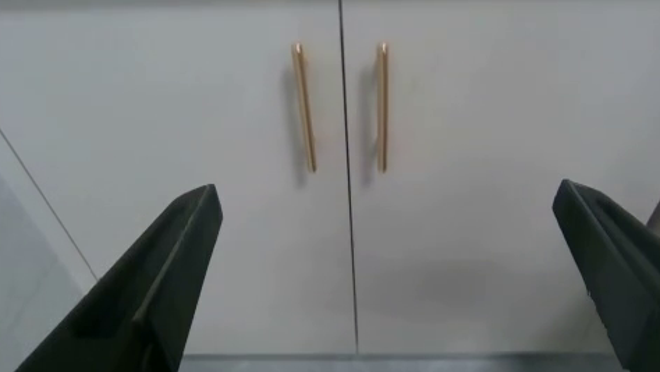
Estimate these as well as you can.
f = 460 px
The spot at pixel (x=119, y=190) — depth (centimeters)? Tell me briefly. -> The spot at pixel (x=119, y=190) has a depth from the camera of 56.0 cm.
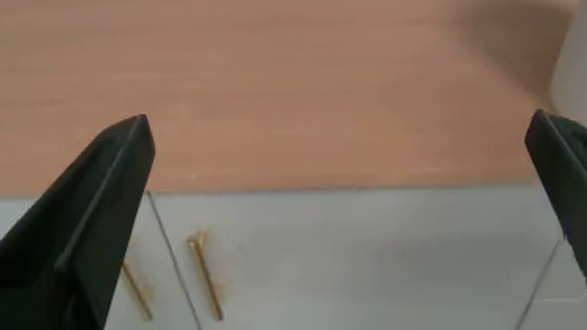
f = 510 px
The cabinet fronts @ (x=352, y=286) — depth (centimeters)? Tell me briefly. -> The cabinet fronts @ (x=352, y=286) has a depth from the camera of 53.6 cm.
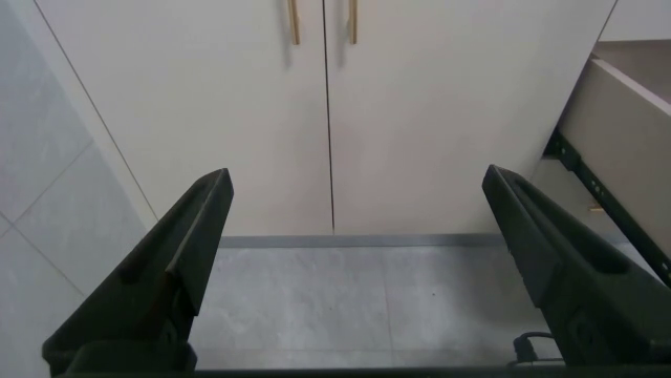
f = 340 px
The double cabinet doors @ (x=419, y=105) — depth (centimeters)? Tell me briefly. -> The double cabinet doors @ (x=419, y=105) has a depth from the camera of 54.7 cm.
